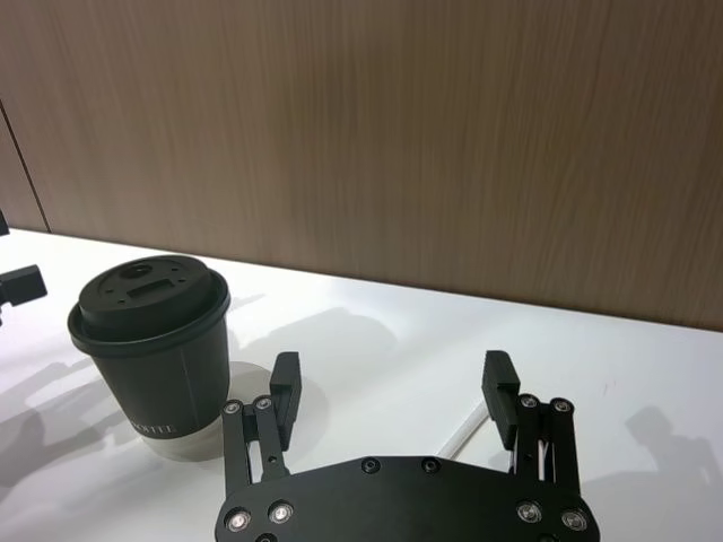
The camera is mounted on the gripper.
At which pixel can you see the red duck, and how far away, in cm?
I can't find the red duck in this picture.

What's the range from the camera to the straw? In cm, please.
~29.0 centimeters

